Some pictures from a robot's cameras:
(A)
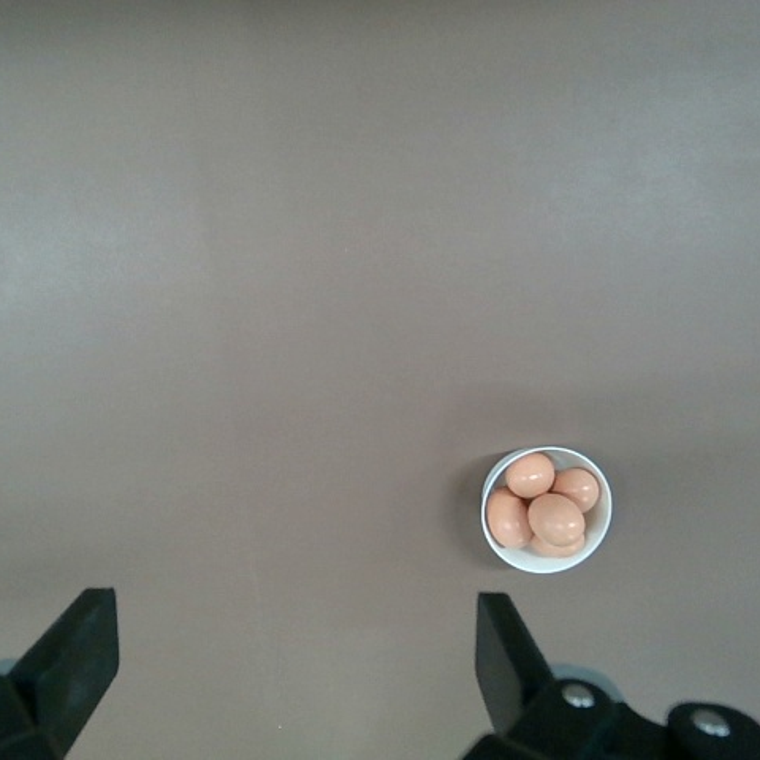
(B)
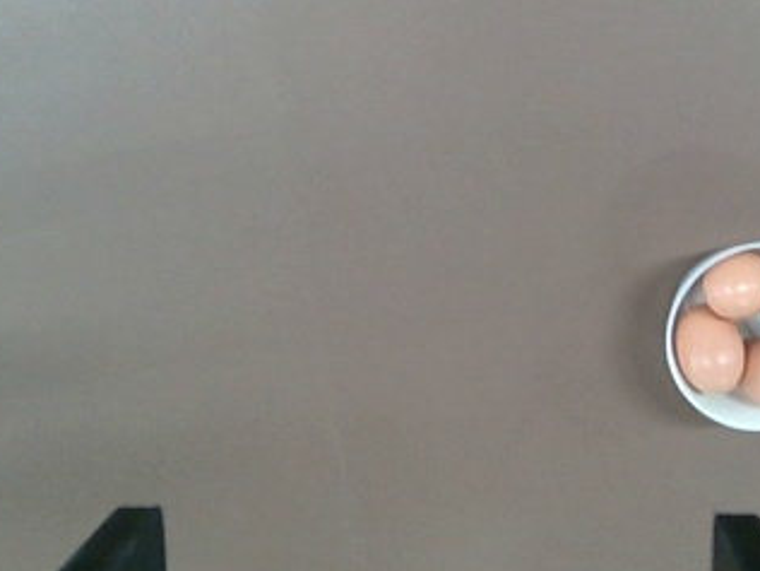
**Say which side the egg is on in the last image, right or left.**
right

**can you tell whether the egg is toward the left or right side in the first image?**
right

